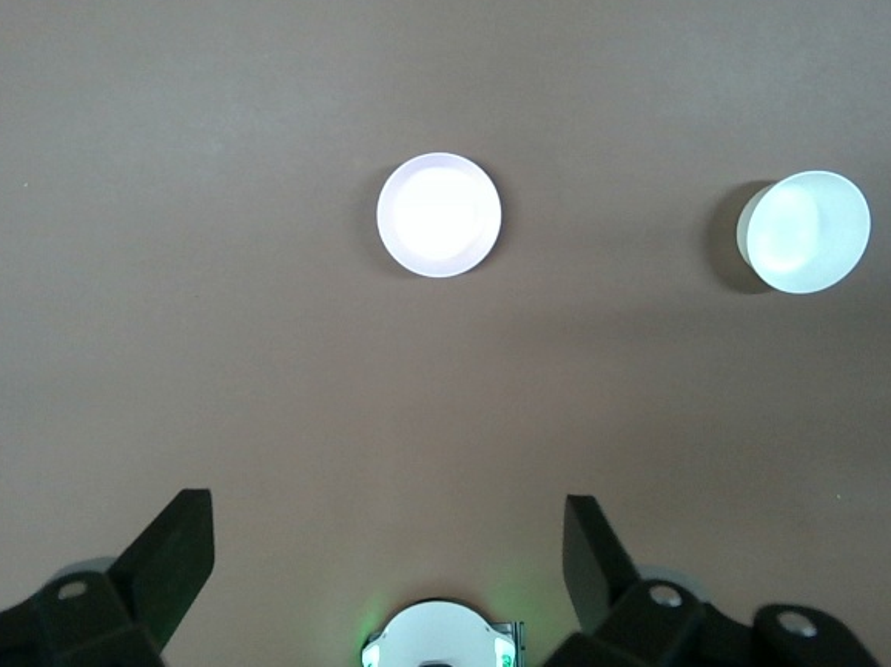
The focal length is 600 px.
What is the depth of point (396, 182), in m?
0.602
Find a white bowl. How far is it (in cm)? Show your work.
Position in the image: (803, 228)
Edge pixels: (780, 181), (832, 284)
Size in the image = sqrt((832 - 780)^2 + (284 - 181)^2) = 115 px
Real size: about 11.5 cm
Depth = focal length * real size / size in the image = 600 * 11.5 / 115 = 60.0 cm
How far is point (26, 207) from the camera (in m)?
0.617
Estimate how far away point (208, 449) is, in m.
0.676
